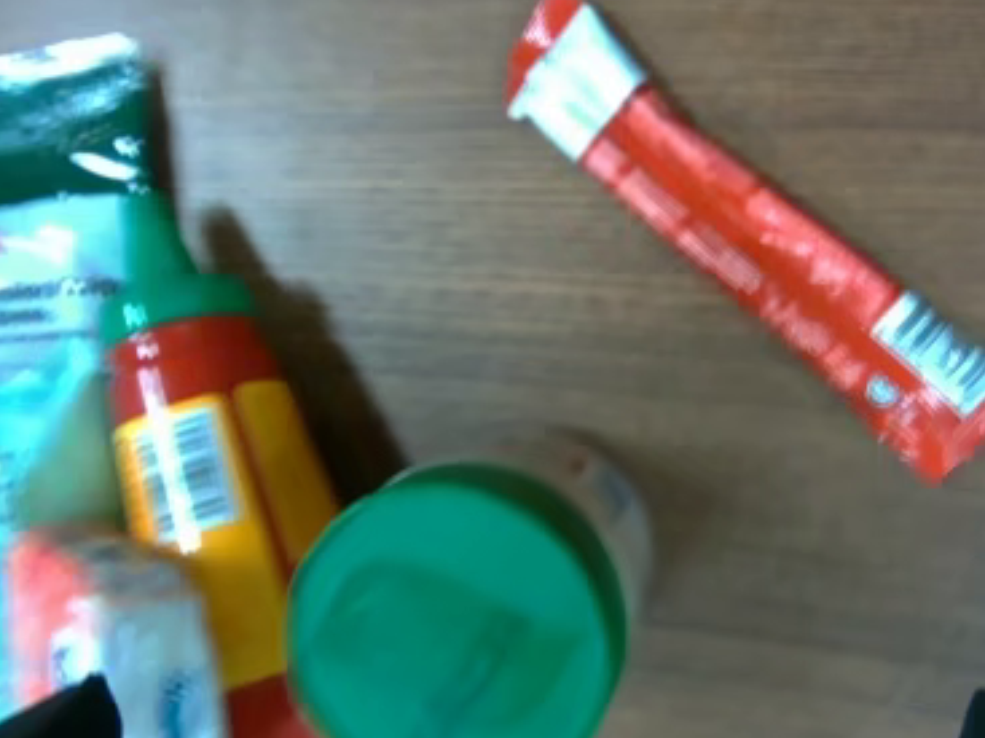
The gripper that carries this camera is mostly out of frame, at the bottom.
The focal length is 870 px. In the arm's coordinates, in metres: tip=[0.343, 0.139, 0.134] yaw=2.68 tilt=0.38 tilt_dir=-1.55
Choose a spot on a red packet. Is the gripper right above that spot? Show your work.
Red packet: pixel (929, 385)
Going straight down, the gripper lands at: (608, 556)
Offset right in the picture: about 0.071 m
Offset up in the picture: about 0.030 m
Picture right, in the arm's axes = (cos(yaw), sin(yaw)) = (cos(2.68), sin(2.68)) = (-0.895, 0.445)
Picture up, in the arm's axes = (-sin(yaw), cos(yaw)) = (-0.445, -0.895)
Move = offset right * picture right + offset up * picture up = 0.071 * (-0.895, 0.445) + 0.030 * (-0.445, -0.895) = (-0.077, 0.005) m
New position = tip + move = (0.343, 0.139) + (-0.077, 0.005) = (0.266, 0.144) m
Distance to move = sqrt((-0.077)^2 + 0.005^2) = 0.077 m
Lined up (within 0.02 m)? 0.077 >= 0.02, so no
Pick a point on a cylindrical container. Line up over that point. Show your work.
Cylindrical container: pixel (471, 583)
Going straight down, the gripper lands at: (608, 556)
Offset right in the picture: about -0.025 m
Offset up in the picture: about -0.004 m
Picture right, in the arm's axes = (cos(yaw), sin(yaw)) = (cos(2.68), sin(2.68)) = (-0.895, 0.445)
Picture up, in the arm's axes = (-sin(yaw), cos(yaw)) = (-0.445, -0.895)
Move = offset right * picture right + offset up * picture up = -0.025 * (-0.895, 0.445) + (-0.004) * (-0.445, -0.895) = (0.024, -0.008) m
New position = tip + move = (0.343, 0.139) + (0.024, -0.008) = (0.367, 0.131) m
Distance to move = sqrt(0.024^2 + (-0.008)^2) = 0.025 m
Lined up already (within 0.02 m)? 0.025 >= 0.02, so no
